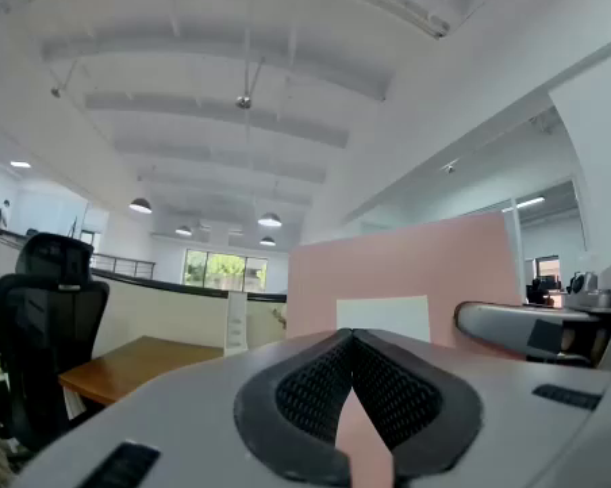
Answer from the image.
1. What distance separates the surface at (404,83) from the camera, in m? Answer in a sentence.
Seen from the camera, the surface at (404,83) lies at a depth of 1.756 metres.
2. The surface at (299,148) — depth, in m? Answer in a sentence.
Measured from the camera, the surface at (299,148) is 3.985 metres away.
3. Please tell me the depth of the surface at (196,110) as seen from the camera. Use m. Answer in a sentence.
Looking through the camera, the surface at (196,110) is about 3.140 metres away.
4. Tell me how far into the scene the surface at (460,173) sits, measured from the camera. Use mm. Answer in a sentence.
The distance from the camera to the surface at (460,173) is 2820 millimetres.
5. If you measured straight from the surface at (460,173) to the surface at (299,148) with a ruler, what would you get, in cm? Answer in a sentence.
The surface at (299,148) lies at a distance from the surface at (460,173) of about 320.1 centimetres.
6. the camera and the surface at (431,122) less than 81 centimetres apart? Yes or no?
No.
